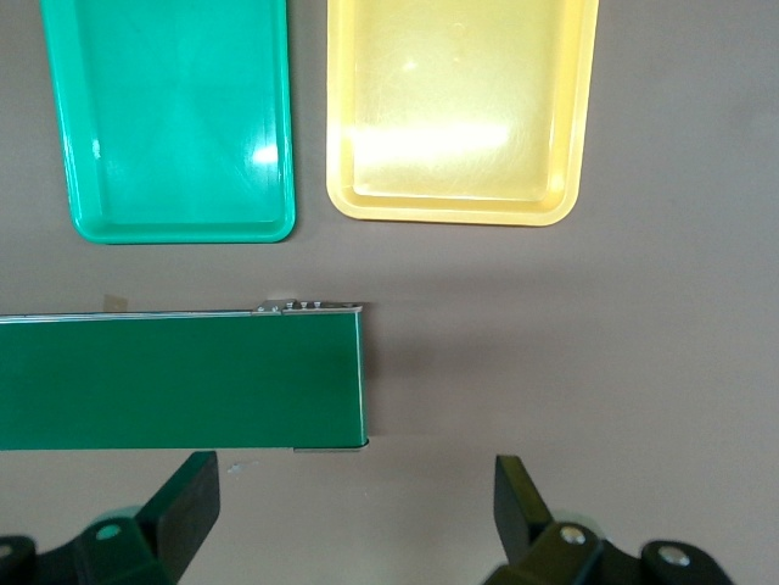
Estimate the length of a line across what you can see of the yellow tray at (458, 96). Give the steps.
Physical size ≈ 26.5 cm
Edge pixels: (328, 112), (586, 112)
Size in the image = 586 - 328 = 258 px
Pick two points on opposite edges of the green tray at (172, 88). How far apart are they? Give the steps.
Physical size ≈ 25.0 cm
Edge pixels: (58, 122), (288, 120)
Size in the image = sqrt((288 - 58)^2 + (122 - 120)^2) = 230 px
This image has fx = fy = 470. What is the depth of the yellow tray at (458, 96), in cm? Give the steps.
Distance = focal length * physical size / size in the image = 470 * 26.5 / 258 = 48.3 cm
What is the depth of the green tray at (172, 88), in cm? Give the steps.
Distance = focal length * physical size / size in the image = 470 * 25.0 / 230 = 51.1 cm
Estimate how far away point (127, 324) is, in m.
0.494
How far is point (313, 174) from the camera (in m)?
0.525
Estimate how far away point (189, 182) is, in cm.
53.2
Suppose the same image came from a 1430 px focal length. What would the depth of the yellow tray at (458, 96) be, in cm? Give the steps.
Distance = focal length * physical size / size in the image = 1430 * 26.5 / 258 = 146.9 cm
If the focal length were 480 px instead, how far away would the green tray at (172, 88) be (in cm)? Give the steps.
Distance = focal length * physical size / size in the image = 480 * 25.0 / 230 = 52.2 cm
